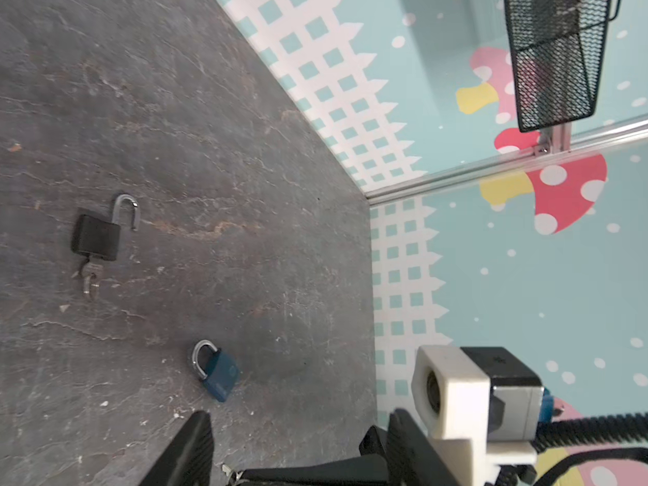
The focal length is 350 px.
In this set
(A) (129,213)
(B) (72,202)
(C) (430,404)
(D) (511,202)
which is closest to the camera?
(C) (430,404)

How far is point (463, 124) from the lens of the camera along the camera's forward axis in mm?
756

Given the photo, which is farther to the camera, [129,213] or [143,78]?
[143,78]

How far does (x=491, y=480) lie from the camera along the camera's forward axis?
167mm

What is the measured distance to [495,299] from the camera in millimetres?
764

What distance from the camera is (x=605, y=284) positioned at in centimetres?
68.7

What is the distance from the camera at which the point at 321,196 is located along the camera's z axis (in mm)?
674

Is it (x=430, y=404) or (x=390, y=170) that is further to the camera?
(x=390, y=170)

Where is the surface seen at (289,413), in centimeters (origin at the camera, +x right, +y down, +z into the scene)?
(-4.8, 21.4, 47.0)

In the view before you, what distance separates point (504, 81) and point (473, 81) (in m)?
0.06

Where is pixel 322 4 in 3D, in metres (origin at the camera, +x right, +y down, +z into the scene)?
(-0.004, -0.343, 0.525)

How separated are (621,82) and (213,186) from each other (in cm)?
74.8

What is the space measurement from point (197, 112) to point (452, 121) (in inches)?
21.76

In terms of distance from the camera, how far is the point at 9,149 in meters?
0.22

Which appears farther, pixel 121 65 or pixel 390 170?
pixel 390 170

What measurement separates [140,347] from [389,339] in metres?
0.64

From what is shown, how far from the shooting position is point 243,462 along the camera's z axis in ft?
1.24

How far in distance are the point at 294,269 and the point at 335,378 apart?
200mm

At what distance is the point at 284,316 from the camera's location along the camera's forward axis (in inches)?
19.50

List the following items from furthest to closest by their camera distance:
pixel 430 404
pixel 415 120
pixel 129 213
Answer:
pixel 415 120
pixel 129 213
pixel 430 404

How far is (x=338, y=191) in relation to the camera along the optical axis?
0.76 meters

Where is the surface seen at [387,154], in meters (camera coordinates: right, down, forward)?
(0.149, -0.198, 0.839)

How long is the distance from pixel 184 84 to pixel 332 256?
0.39m
